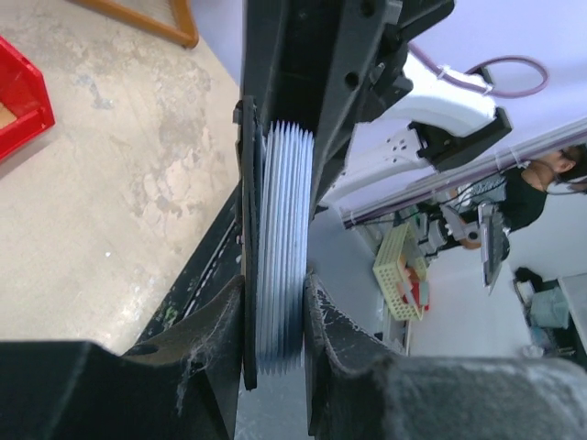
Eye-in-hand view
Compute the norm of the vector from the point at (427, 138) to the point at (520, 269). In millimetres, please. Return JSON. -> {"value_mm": 2942}
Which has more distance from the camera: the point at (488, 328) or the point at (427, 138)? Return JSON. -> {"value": "point at (488, 328)"}
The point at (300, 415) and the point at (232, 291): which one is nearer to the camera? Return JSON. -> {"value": "point at (232, 291)"}
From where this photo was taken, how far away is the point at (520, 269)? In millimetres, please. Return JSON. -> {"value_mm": 2910}
